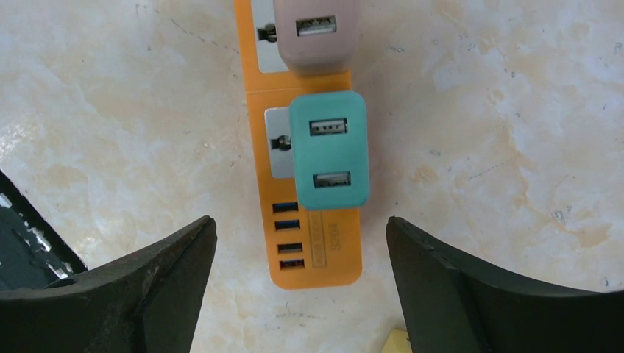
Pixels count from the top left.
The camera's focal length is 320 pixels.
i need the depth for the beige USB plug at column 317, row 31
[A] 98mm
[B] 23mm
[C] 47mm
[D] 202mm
A

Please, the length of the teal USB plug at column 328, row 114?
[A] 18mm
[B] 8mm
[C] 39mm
C

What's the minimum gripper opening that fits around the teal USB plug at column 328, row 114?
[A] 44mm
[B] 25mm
B

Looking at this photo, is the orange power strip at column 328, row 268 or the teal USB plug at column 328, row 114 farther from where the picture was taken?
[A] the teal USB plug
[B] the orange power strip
B

